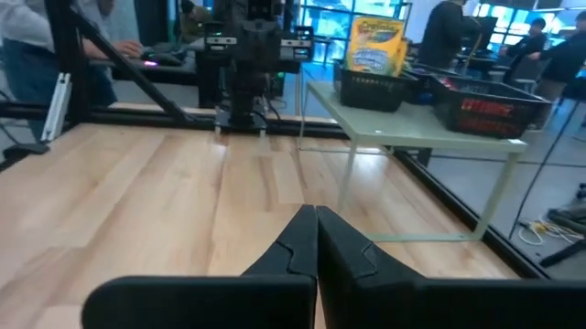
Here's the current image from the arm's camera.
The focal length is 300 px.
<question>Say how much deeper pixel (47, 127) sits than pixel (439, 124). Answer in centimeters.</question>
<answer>17.4 cm</answer>
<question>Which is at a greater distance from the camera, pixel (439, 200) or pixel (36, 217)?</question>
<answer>pixel (439, 200)</answer>
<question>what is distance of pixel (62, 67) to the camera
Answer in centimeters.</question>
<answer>61.0 cm</answer>
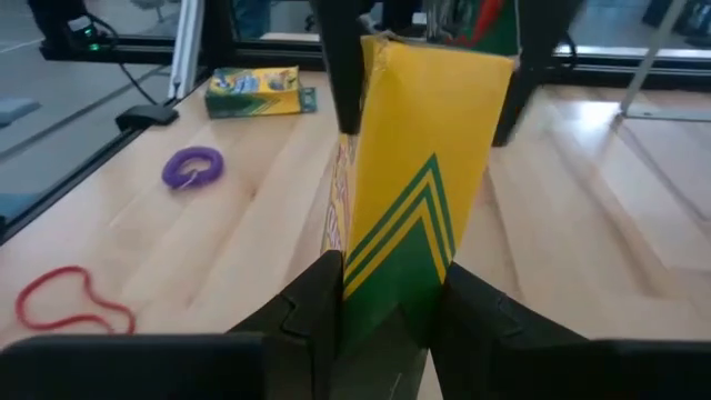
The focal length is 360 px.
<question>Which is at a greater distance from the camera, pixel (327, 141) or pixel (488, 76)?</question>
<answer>pixel (327, 141)</answer>
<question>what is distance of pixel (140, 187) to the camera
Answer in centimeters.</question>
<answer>28.8 cm</answer>
